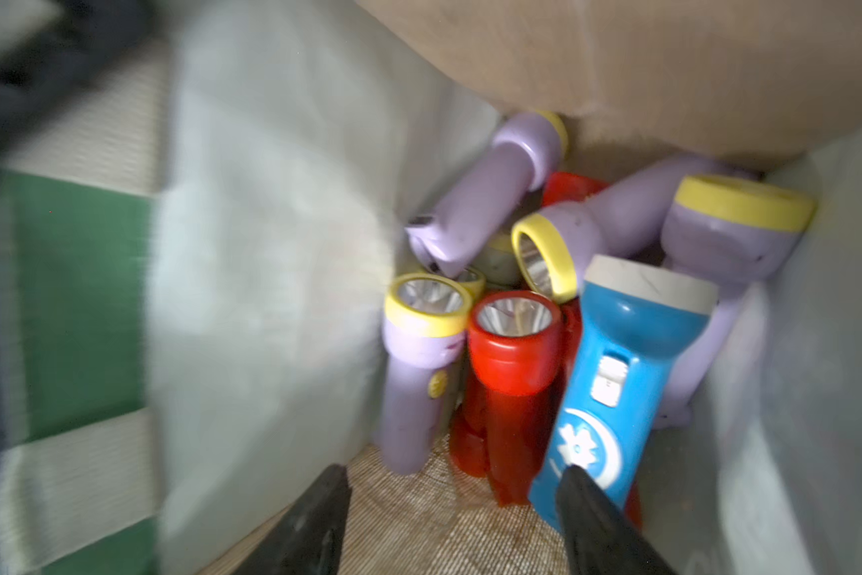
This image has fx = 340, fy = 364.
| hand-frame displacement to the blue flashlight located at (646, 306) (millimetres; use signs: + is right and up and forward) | [+69, +29, +46] |
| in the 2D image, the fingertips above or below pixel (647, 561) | above |
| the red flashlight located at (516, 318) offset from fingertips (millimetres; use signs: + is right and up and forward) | [+28, +5, +78] |
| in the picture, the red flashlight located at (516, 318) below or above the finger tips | above |
